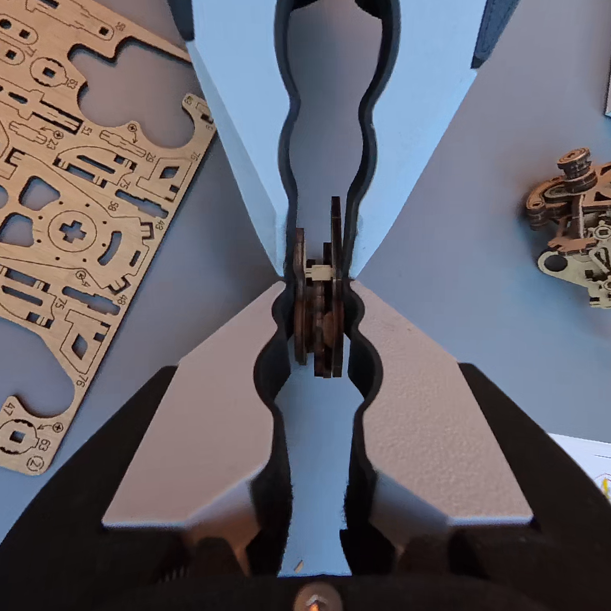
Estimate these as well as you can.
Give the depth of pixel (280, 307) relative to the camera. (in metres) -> Roughly 0.118 m from the viewpoint.
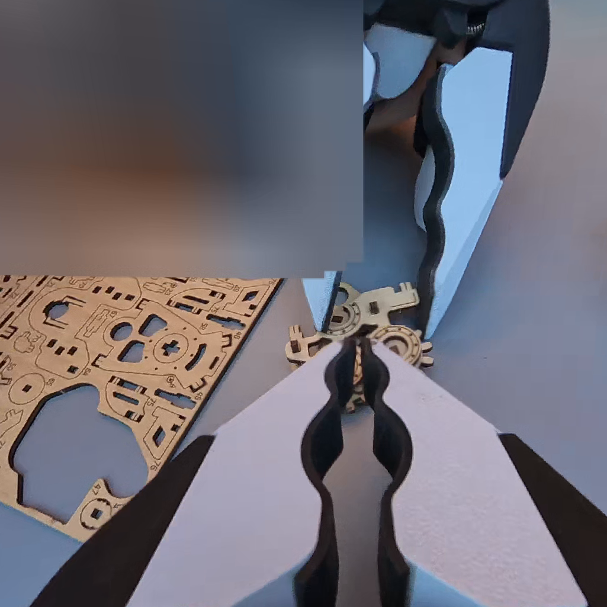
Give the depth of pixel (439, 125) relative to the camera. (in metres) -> Roughly 0.177 m from the viewpoint.
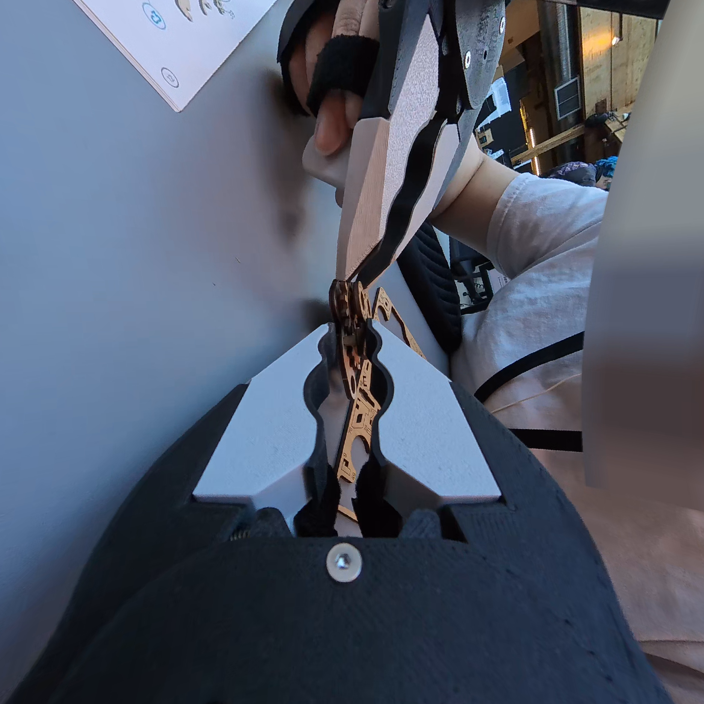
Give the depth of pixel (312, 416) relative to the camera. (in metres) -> Roughly 0.083 m from the viewpoint.
